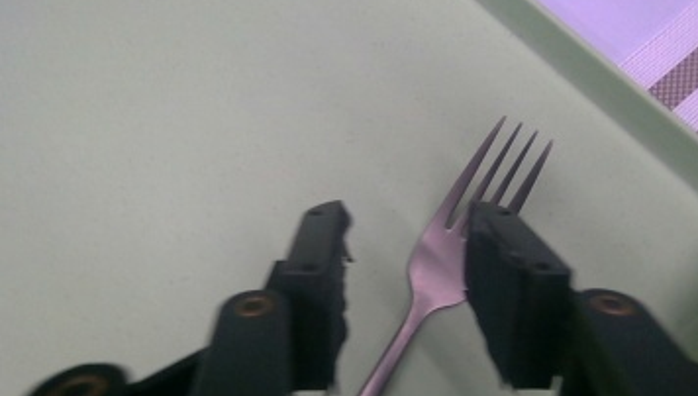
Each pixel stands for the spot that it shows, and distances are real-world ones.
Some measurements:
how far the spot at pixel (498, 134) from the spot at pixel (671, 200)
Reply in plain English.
The Euclidean distance from the spot at pixel (498, 134) to the spot at pixel (671, 200) measures 0.063m.

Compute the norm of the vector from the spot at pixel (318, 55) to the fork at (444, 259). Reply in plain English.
distance from the spot at pixel (318, 55) to the fork at (444, 259) is roughly 0.096m

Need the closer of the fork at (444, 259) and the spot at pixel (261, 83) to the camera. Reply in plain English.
For the fork at (444, 259) versus the spot at pixel (261, 83), closer to the camera is the fork at (444, 259).

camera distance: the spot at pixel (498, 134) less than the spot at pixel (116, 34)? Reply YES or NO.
YES

